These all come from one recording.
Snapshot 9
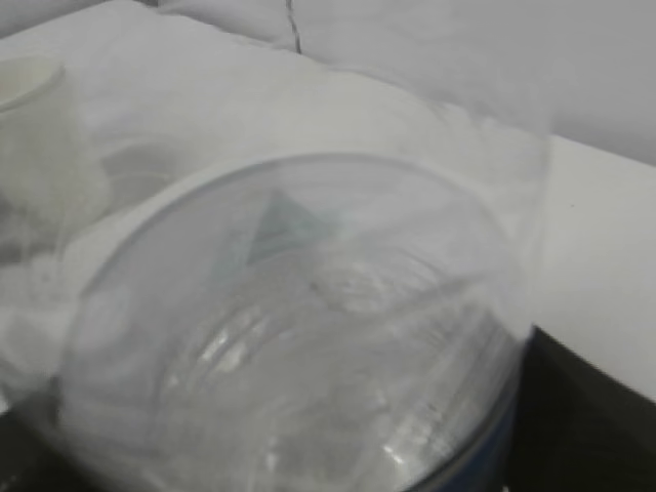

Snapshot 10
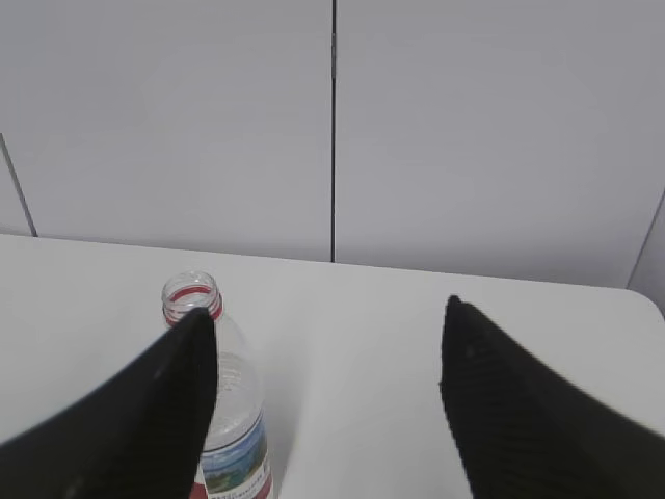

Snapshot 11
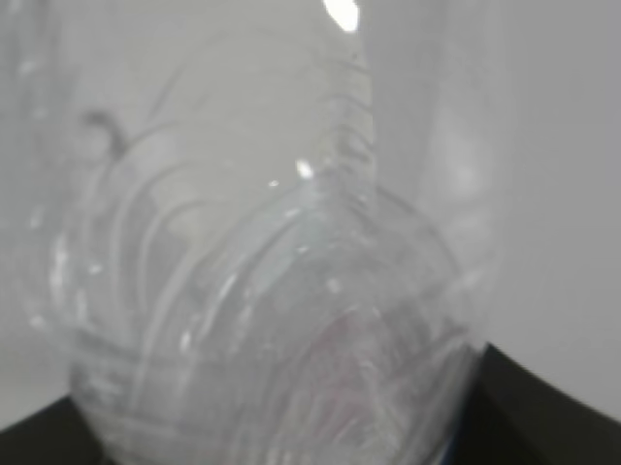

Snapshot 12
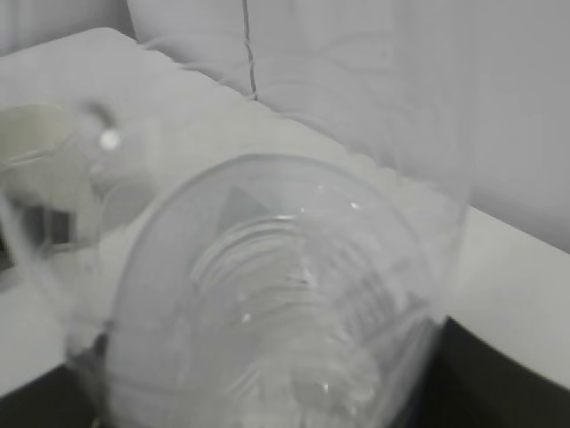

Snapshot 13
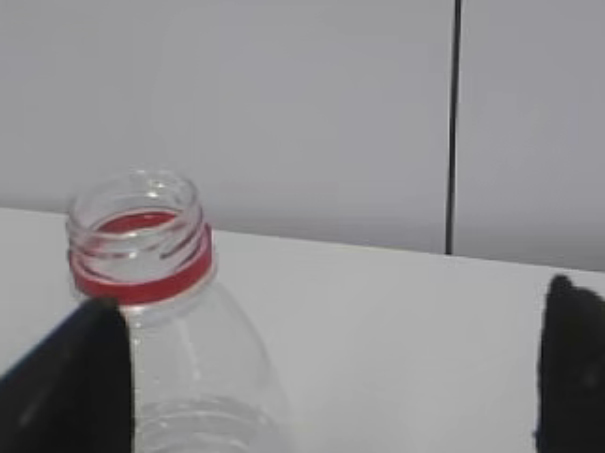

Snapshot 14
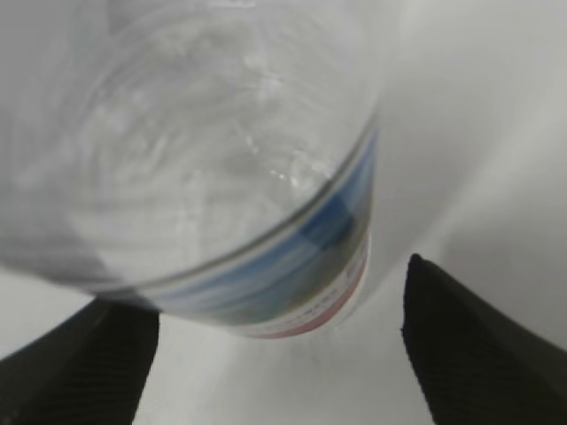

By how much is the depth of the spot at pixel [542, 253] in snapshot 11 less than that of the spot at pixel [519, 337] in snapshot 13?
200 mm
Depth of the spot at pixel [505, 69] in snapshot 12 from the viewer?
278 mm
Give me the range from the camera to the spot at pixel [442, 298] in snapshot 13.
535 mm
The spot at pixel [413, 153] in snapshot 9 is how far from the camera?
319 mm
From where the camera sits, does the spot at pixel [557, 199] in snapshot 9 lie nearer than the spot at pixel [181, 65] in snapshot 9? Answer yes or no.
yes
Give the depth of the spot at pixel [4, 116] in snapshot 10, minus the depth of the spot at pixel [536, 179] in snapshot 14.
434 mm
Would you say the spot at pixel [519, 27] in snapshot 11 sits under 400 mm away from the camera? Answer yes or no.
yes
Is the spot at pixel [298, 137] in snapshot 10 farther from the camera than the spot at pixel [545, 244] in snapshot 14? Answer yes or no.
yes
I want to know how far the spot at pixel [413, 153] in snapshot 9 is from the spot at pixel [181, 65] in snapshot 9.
294 mm
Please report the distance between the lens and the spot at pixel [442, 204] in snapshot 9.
277 mm
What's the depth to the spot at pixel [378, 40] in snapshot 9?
392 mm
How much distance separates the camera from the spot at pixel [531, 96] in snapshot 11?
325 mm
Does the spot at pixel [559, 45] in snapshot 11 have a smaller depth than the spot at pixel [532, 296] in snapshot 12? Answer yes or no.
no
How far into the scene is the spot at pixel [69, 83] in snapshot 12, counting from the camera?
586 mm
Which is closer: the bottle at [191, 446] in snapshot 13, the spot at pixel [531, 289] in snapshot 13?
the bottle at [191, 446] in snapshot 13
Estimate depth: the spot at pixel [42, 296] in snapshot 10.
605 mm
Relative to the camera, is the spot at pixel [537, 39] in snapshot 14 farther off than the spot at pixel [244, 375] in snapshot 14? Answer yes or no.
yes
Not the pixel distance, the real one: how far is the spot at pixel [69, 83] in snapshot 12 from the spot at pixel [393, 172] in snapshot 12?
454 mm
